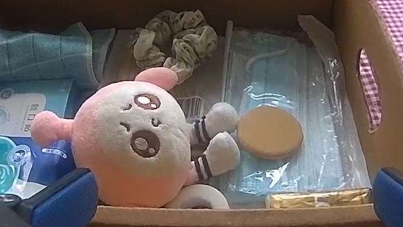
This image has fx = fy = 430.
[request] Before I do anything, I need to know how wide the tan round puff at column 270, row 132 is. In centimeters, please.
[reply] 5.3
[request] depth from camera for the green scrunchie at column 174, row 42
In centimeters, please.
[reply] 37.5
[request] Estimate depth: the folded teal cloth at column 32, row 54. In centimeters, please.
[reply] 36.4
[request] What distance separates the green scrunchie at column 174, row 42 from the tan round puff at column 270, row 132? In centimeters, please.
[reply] 11.6
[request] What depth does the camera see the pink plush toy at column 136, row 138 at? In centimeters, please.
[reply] 27.5
